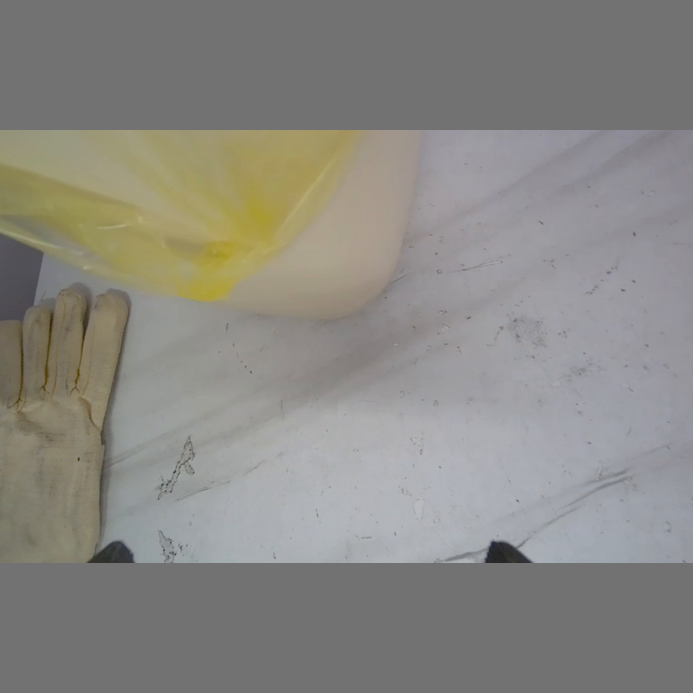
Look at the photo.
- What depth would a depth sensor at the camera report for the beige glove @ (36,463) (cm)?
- In this image, the depth of the beige glove @ (36,463) is roughly 25.3 centimetres.
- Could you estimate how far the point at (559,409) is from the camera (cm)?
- The depth of the point at (559,409) is 21.9 centimetres.
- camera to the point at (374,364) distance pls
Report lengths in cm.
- Seen from the camera, the point at (374,364) lies at a depth of 24.1 centimetres.
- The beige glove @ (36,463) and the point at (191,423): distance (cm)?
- The distance of the beige glove @ (36,463) from the point at (191,423) is about 13.4 centimetres.
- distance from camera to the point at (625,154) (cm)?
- Measured from the camera, the point at (625,154) is 24.7 centimetres away.
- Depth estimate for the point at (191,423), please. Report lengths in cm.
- As far as I can tell, the point at (191,423) is 25.2 centimetres from the camera.
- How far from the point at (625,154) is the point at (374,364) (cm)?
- The distance from the point at (374,364) to the point at (625,154) is 19.8 centimetres.
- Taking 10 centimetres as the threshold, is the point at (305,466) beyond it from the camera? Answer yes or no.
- Yes.
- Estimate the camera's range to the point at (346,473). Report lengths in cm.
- In camera coordinates, the point at (346,473) has a depth of 22.7 centimetres.
